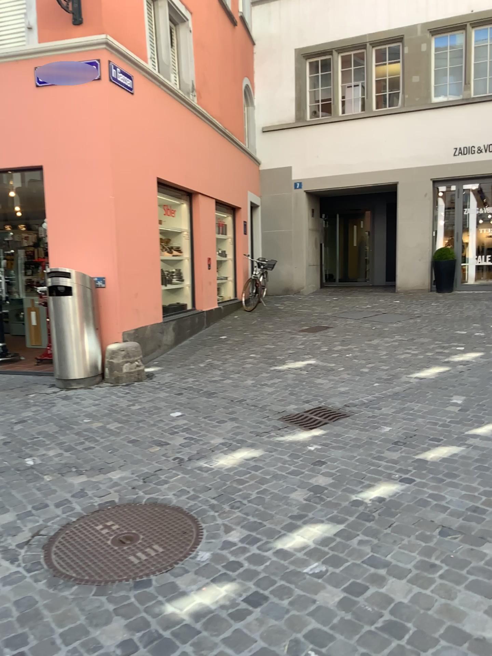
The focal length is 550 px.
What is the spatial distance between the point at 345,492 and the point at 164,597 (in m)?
1.22

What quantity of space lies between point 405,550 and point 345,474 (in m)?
0.87

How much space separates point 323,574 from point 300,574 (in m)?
0.10

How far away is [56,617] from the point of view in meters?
2.10

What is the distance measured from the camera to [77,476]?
11.3ft

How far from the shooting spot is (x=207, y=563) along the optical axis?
240 centimetres

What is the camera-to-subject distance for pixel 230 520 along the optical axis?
2.77 m

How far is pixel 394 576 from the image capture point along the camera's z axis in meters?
2.21

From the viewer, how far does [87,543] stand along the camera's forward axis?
2.63 meters

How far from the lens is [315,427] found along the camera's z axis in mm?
4137

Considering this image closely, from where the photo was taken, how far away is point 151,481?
3.32 metres

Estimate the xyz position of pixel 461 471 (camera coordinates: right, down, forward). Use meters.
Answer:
(1.26, 0.85, 3.20)

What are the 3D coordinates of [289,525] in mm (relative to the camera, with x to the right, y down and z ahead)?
(209, 978, 2678)

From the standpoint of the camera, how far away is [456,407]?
4.34m

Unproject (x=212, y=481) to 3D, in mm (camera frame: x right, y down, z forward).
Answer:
(-205, 931, 3262)
